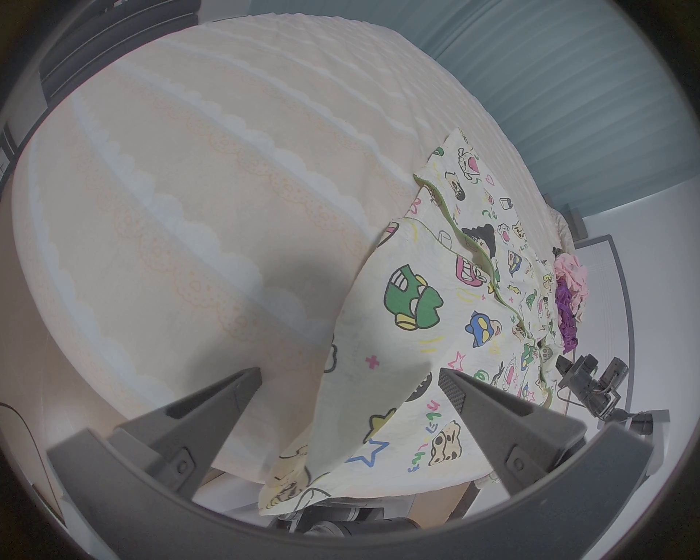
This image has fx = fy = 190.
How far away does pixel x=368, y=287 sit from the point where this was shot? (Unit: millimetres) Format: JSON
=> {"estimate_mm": 116}
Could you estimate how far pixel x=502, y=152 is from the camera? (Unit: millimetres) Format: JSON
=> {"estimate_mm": 466}
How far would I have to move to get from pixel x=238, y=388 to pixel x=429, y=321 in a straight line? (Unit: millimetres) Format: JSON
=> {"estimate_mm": 123}
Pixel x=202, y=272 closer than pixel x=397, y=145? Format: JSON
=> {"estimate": true}
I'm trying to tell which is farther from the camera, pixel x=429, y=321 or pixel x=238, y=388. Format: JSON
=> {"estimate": "pixel x=429, y=321"}
